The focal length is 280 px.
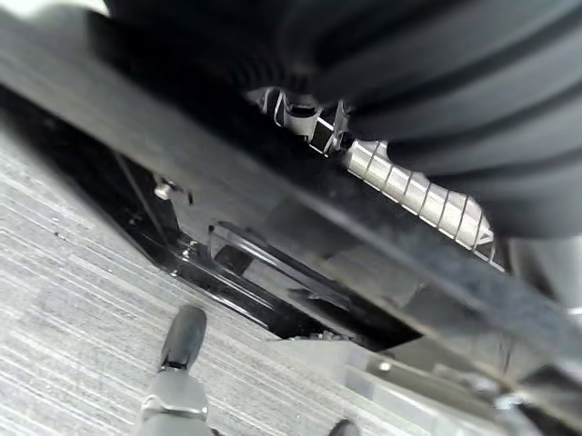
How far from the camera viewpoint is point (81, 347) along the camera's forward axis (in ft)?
1.827

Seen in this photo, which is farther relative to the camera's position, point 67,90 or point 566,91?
point 67,90

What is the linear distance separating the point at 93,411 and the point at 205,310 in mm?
267

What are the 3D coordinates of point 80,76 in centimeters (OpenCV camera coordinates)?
(-4.7, -3.5, 6.2)

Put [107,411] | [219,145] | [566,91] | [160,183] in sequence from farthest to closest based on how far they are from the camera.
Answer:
1. [107,411]
2. [160,183]
3. [219,145]
4. [566,91]

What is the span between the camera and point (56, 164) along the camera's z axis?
104mm

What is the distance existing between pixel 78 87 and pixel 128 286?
62.3cm

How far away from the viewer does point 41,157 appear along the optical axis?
0.356 ft

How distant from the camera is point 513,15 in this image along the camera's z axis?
35 mm

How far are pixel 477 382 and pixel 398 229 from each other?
6.9 cm

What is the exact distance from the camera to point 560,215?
0.193 feet

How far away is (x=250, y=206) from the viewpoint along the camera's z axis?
3.08 inches

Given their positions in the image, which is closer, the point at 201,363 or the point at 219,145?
the point at 219,145

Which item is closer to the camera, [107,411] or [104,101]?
[104,101]

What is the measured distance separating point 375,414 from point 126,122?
0.763 meters

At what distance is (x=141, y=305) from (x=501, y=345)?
0.651 m

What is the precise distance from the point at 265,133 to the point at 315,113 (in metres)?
0.074

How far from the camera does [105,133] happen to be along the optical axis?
0.251 ft

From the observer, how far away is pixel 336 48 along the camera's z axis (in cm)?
5.0

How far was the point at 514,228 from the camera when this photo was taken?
0.066m

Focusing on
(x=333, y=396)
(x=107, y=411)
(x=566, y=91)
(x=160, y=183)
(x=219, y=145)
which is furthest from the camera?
(x=333, y=396)

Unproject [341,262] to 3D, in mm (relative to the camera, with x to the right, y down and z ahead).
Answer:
(12, 7, 76)

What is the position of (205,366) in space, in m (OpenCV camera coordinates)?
(-0.187, 0.273, 0.597)
